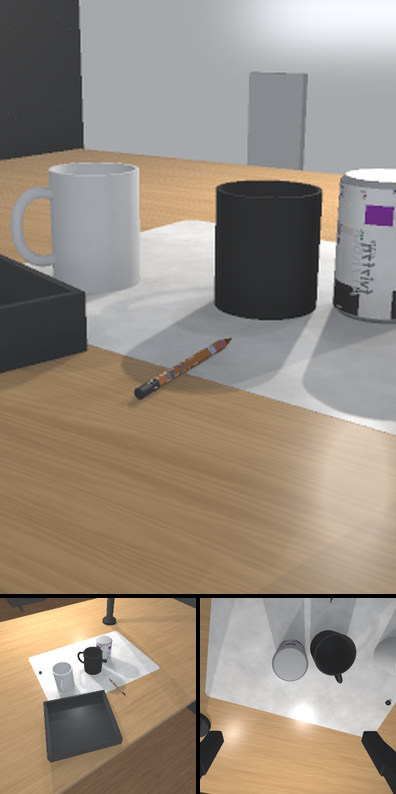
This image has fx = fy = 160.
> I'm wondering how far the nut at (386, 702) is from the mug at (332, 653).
22.1 centimeters
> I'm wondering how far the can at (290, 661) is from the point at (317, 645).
6.2 centimeters
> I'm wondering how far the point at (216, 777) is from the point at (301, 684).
51.5 centimeters
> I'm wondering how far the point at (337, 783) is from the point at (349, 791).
7.1 centimeters
